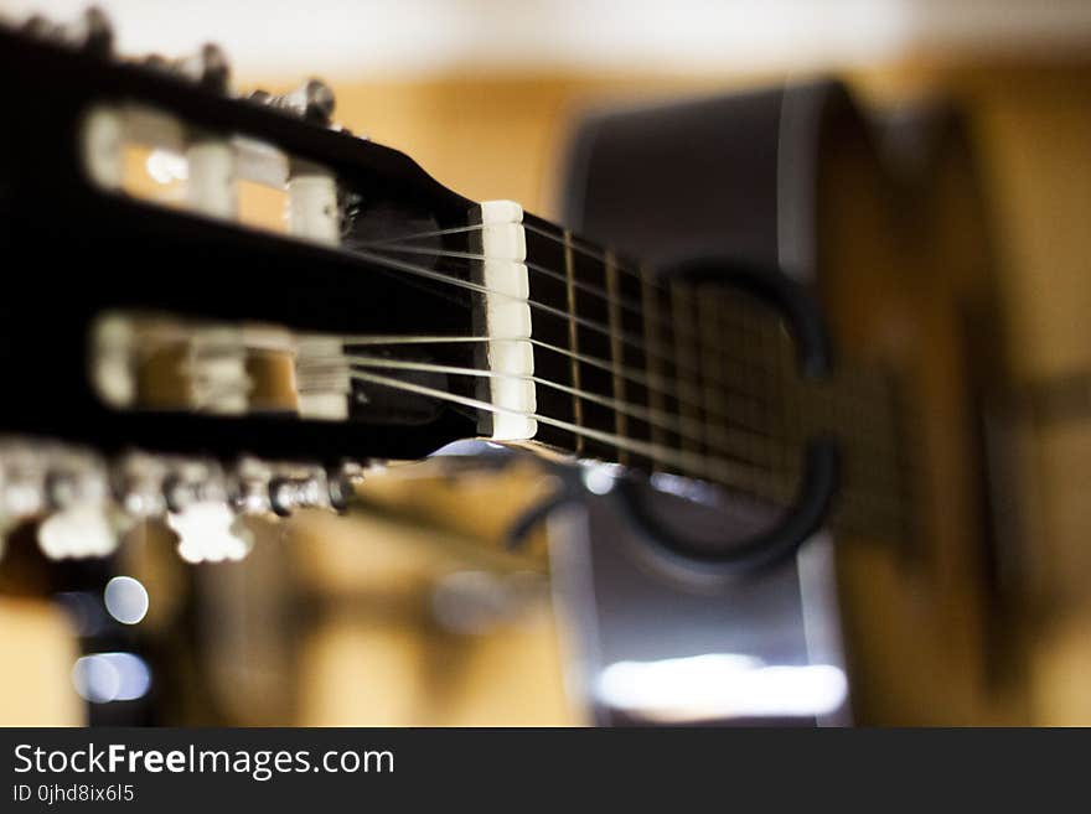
Prompt: Could you check if the metal fret seen at column 573, row 336 is closer to the camera than 20 cm?
Response: Nope

Prompt: Of the two, the fretboard and the point at column 309, row 426, which one is farther back?
Response: The fretboard

Prompt: Depth reading at the point at column 698, row 166 (cm)?
Response: ~63.9 cm

Prompt: The tuning peg seen at column 77, row 508 vs the point at column 701, row 632: is the first one nearer the camera?
Response: Yep

Prompt: If I'm looking through this camera, how far away is the point at column 149, row 680 (cm)?
Response: ~68.4 cm

